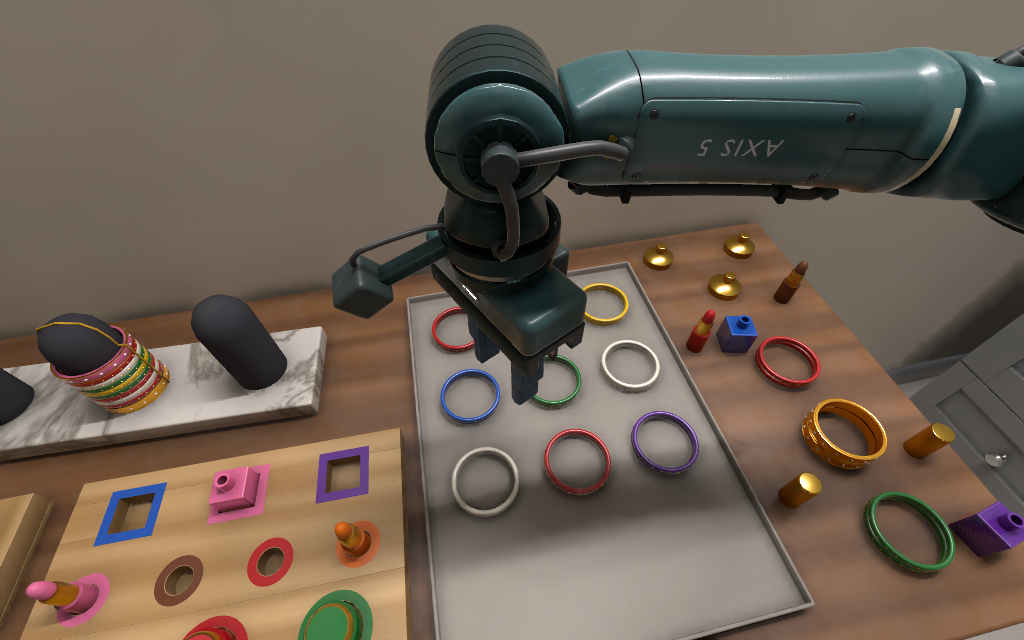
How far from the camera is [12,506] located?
41.9 centimetres

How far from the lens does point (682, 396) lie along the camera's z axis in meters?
0.505

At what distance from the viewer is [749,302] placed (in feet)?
1.956

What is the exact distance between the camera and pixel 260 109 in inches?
17.52

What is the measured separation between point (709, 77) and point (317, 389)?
475 mm

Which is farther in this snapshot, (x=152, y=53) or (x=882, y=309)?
(x=882, y=309)

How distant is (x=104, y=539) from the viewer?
1.308ft

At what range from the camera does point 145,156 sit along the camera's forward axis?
457 mm

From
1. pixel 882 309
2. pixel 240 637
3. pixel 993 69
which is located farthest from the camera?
pixel 882 309

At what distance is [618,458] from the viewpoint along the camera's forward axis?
46.1 cm

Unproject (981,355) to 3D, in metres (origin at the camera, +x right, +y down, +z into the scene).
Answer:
(1.123, 0.085, 1.075)

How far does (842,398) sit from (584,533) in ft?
1.098

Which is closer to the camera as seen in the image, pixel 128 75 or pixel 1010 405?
pixel 128 75

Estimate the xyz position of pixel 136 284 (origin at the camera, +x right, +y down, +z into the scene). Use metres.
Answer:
(-0.476, -0.045, 0.570)

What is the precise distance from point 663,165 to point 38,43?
20.31 inches

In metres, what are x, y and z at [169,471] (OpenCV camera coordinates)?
(-0.333, 0.147, 0.437)

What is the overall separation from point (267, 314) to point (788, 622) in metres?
0.652

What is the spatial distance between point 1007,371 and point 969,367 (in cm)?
7.7

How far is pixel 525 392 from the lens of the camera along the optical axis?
0.347 m

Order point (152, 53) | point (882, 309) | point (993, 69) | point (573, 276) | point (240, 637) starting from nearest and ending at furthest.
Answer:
point (993, 69), point (240, 637), point (152, 53), point (573, 276), point (882, 309)

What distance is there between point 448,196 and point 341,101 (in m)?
0.298

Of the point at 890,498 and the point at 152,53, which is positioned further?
the point at 890,498

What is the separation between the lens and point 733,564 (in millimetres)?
399
